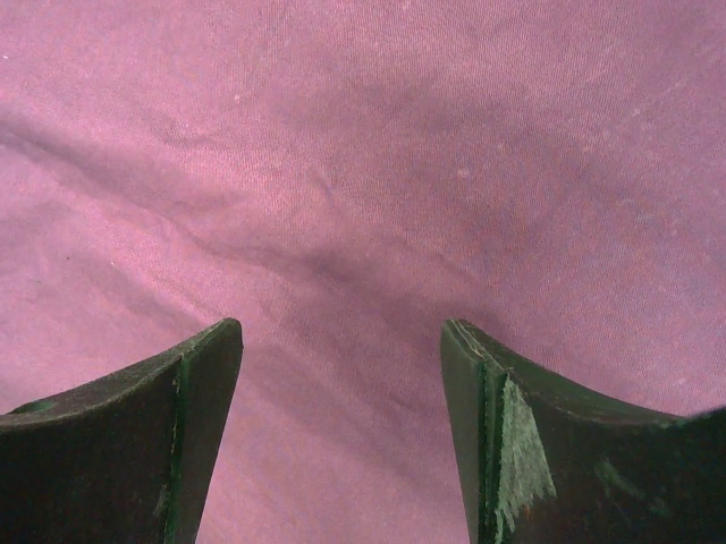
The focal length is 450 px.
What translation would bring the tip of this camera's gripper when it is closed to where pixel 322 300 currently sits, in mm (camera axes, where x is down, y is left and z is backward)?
(-6, 10, -43)

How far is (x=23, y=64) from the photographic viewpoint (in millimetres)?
204

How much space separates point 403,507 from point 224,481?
0.094 metres

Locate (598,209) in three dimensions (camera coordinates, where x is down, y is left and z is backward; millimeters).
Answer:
(-24, -84, -158)

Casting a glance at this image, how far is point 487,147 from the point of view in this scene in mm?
163

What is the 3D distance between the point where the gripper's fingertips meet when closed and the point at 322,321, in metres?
0.046

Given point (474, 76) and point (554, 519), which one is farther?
point (474, 76)

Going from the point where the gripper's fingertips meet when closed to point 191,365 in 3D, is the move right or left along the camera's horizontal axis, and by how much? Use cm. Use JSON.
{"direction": "left", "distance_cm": 3.1}

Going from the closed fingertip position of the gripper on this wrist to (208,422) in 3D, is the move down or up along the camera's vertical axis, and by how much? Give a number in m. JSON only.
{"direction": "down", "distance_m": 0.021}

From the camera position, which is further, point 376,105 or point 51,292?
point 51,292

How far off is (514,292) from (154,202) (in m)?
0.162

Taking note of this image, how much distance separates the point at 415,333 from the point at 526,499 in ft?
0.359

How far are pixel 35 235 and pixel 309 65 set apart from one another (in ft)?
0.549

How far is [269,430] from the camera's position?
0.215m

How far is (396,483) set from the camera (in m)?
0.204

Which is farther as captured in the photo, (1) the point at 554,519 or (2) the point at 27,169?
(2) the point at 27,169

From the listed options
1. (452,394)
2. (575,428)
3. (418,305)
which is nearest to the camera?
(575,428)

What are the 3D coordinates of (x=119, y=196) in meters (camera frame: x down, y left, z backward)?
(-0.037, 0.114, -0.207)

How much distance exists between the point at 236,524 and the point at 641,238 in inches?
9.19

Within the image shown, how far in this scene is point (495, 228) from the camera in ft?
0.553

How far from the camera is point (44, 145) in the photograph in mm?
211

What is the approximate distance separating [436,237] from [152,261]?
0.133 m

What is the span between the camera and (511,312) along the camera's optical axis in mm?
174

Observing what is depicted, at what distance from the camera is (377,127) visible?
171mm

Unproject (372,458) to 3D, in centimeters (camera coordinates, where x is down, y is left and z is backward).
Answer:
(8.4, -0.4, -20.4)

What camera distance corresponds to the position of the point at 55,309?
23.3 cm

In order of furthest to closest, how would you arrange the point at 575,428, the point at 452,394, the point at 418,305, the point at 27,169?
the point at 27,169, the point at 418,305, the point at 452,394, the point at 575,428
